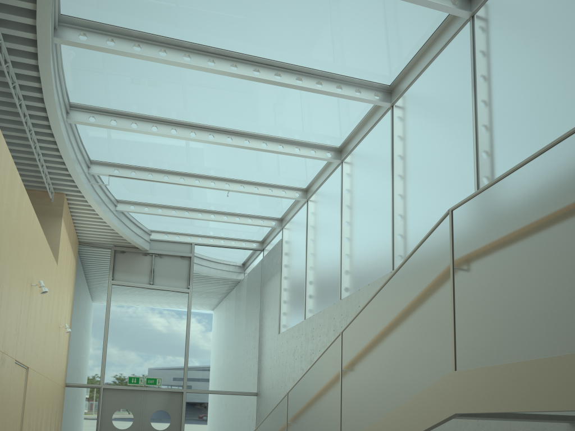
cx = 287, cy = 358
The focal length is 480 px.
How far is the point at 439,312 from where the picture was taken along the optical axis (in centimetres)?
296

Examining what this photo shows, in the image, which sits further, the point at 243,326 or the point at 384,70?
the point at 243,326

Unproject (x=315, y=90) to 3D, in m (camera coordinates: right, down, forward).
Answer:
(0.38, -3.69, 6.56)

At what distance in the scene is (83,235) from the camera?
37.0 feet

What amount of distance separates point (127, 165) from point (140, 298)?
12.8 ft

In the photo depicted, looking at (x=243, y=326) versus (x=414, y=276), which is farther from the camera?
(x=243, y=326)

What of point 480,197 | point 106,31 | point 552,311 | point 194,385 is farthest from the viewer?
point 194,385

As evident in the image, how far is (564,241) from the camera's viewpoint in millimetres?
2138

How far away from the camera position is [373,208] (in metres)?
7.31

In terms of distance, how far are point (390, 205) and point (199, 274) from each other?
703 centimetres

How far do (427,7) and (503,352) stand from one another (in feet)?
15.6

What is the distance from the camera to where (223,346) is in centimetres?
1267

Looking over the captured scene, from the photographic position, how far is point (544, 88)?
432 cm

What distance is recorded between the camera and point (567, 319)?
2.10 metres

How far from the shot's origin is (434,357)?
2980mm

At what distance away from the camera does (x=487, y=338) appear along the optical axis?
2556 millimetres

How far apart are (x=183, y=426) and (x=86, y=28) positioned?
336 inches

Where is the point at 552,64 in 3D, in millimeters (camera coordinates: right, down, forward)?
(2361, -2613, 4246)

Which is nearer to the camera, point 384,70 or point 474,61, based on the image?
point 474,61

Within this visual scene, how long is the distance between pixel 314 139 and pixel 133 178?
11.4ft

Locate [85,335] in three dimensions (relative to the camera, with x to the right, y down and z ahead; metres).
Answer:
(-4.92, -0.54, 11.60)

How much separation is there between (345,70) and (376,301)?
446cm

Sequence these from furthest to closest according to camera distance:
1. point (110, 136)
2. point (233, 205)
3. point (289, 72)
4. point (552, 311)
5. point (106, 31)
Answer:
point (233, 205), point (110, 136), point (289, 72), point (106, 31), point (552, 311)
